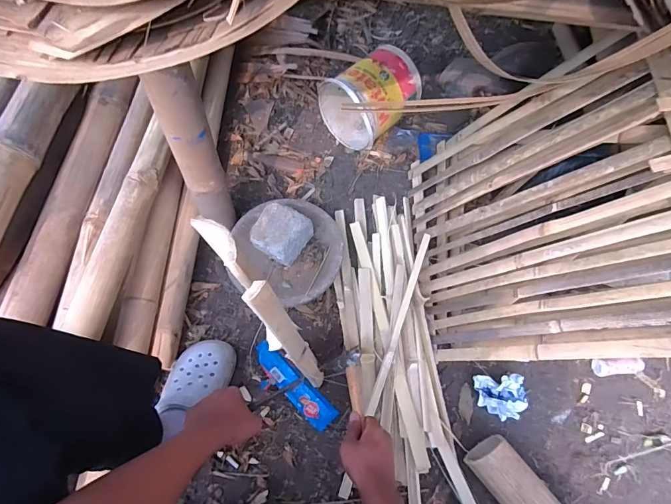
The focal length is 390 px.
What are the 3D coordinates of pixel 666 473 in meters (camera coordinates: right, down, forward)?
(0.610, 0.409, 0.698)

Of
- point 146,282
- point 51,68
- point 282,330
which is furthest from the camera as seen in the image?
point 146,282

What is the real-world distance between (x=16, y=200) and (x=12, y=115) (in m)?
0.153

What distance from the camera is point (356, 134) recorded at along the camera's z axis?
3.345 ft

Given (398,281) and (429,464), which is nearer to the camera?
(429,464)

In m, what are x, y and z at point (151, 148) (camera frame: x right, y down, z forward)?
(-0.365, -0.204, 0.783)

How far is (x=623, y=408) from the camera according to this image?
747mm

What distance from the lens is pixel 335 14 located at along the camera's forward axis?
3.994ft

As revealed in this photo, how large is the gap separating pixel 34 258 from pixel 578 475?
106.0 cm

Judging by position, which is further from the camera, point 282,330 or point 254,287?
point 282,330

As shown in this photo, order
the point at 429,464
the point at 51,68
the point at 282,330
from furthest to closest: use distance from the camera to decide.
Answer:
the point at 429,464
the point at 282,330
the point at 51,68

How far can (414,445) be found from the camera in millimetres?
700

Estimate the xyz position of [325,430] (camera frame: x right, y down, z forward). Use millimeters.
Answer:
(-20, 349, 750)

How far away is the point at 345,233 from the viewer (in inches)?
35.77

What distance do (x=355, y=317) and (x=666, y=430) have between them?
0.633m

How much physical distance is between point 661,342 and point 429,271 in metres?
0.419

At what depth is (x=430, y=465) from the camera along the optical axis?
692mm

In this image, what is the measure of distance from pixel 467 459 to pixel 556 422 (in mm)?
208

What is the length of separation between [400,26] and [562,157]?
0.771m

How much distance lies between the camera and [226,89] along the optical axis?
1010 millimetres

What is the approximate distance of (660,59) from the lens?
562mm

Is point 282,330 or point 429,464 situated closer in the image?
point 282,330

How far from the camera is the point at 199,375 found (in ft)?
2.399
